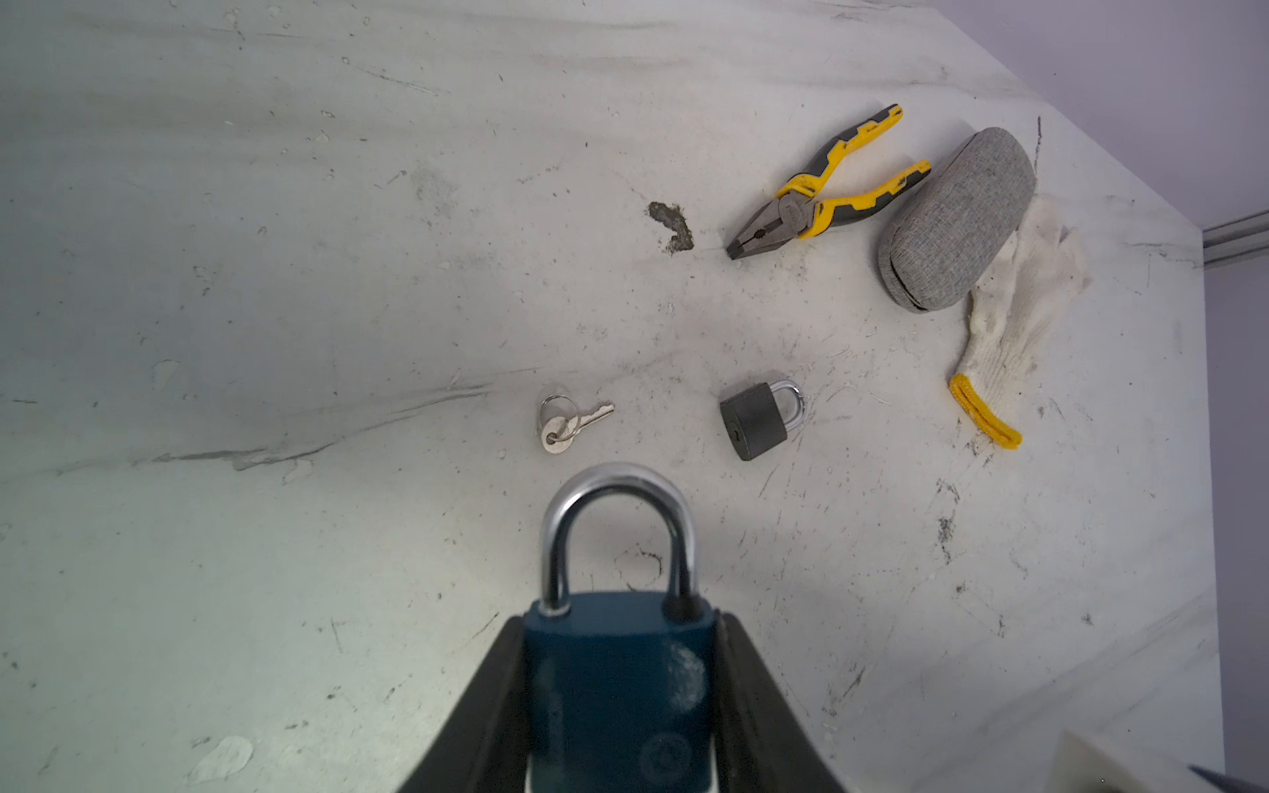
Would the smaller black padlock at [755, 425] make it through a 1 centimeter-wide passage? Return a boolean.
False
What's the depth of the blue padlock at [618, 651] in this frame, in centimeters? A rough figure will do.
Roughly 8 centimeters.
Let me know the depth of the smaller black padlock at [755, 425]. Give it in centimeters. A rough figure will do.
23 centimeters.
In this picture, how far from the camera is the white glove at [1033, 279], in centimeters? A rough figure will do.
The depth is 33 centimeters.
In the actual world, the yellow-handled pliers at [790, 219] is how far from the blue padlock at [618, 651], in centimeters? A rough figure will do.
Roughly 24 centimeters in a straight line.
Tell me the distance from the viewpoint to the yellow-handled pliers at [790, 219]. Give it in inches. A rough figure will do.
10 inches, roughly.
